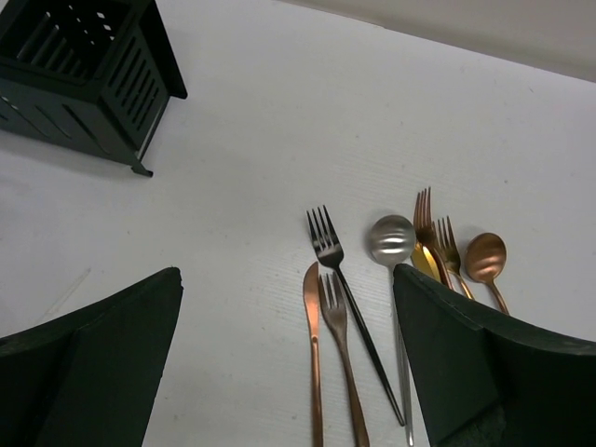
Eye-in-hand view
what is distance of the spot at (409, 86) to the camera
44.0 cm.
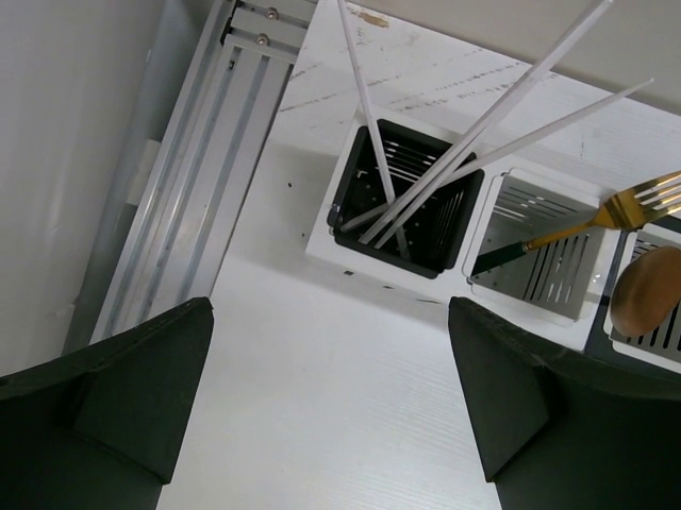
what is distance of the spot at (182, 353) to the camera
12.2 cm.
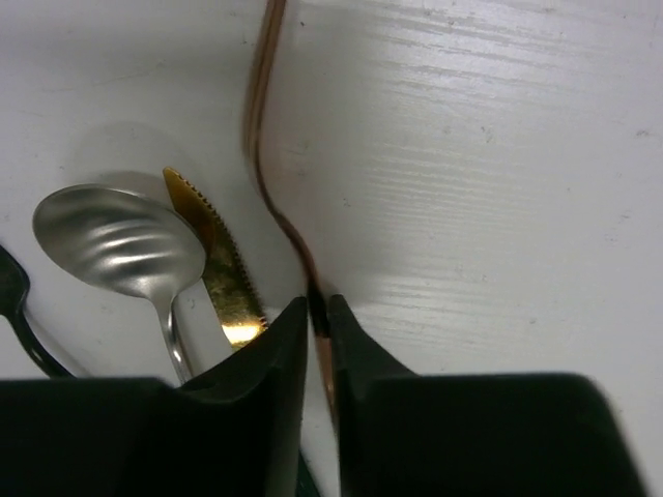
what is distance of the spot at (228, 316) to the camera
15.2 cm.
